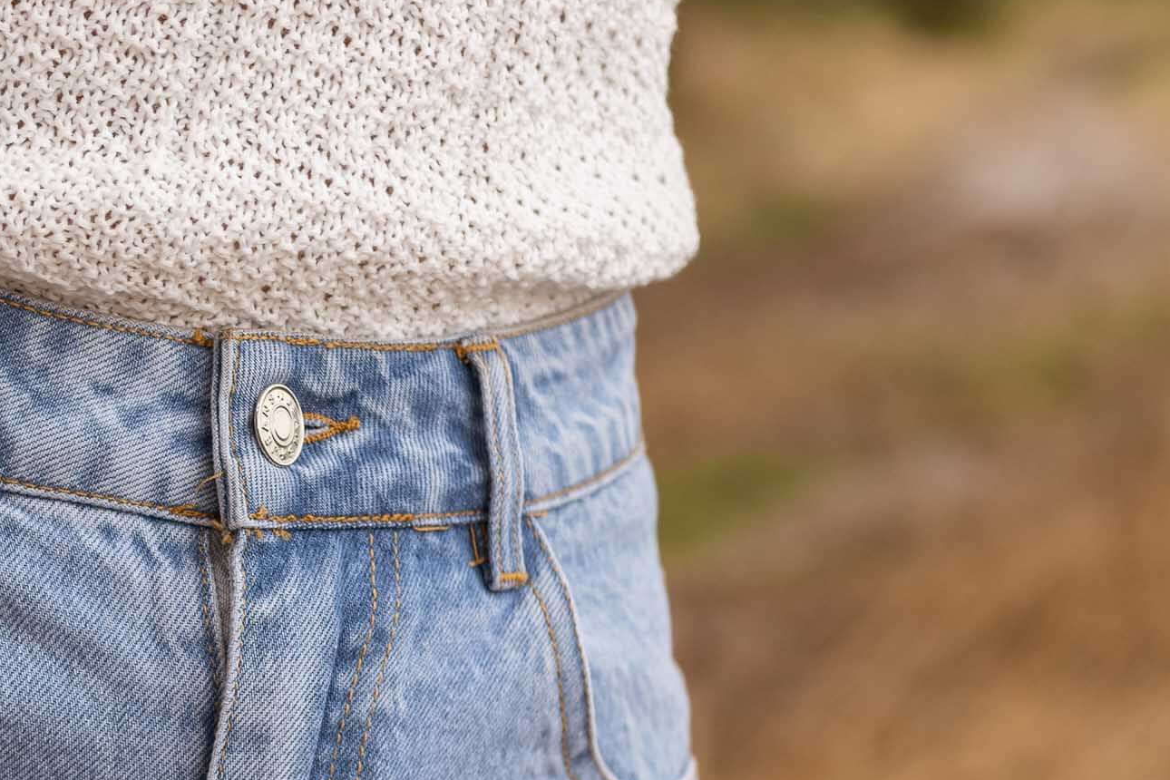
sensor-to-denim waistband distance - 36.3 inches.
the belt loop at (501, 463) camera distance - 37.6 inches.
measured distance the denim waistband at (41, 373) to the belt loop at (501, 463) - 4.3 inches.
the front pocket at (613, 654) range from camera - 38.8 inches.
